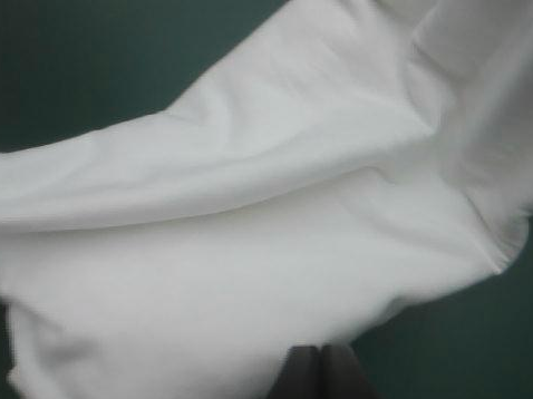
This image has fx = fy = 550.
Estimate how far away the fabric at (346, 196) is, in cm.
25.8
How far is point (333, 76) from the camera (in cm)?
25.6
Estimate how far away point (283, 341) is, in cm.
23.4
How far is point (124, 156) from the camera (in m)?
0.253
